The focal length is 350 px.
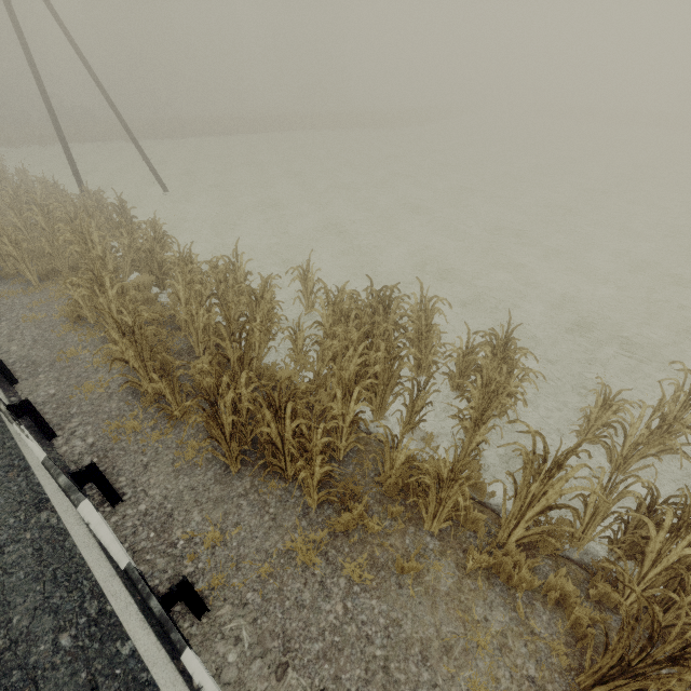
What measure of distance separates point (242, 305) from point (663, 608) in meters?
8.02

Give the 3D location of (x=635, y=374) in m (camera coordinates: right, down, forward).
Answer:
(6.51, 0.64, 7.76)

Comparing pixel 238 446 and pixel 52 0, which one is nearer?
pixel 238 446

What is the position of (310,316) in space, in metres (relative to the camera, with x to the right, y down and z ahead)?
(-0.95, -0.78, 9.38)

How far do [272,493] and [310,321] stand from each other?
208 inches

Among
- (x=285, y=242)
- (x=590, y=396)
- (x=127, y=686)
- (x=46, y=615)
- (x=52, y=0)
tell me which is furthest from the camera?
(x=52, y=0)

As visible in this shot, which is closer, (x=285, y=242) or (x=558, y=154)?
(x=285, y=242)

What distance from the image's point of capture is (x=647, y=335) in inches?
355

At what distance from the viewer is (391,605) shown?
12.7 feet

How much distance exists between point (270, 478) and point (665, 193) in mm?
27799

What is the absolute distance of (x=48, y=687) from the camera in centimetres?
318

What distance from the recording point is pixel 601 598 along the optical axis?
155 inches

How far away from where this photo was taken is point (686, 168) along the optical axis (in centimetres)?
2562

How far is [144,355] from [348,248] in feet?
31.3

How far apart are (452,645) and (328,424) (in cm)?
263

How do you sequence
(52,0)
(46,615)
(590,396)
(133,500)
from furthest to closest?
1. (52,0)
2. (590,396)
3. (133,500)
4. (46,615)

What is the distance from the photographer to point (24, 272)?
942cm

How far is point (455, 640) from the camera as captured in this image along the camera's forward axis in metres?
3.61

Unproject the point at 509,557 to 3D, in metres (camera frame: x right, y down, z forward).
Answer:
(1.83, 2.37, 3.86)

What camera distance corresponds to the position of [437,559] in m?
4.23

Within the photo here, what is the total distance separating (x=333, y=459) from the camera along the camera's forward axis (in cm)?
535

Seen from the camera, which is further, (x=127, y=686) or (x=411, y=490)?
(x=411, y=490)
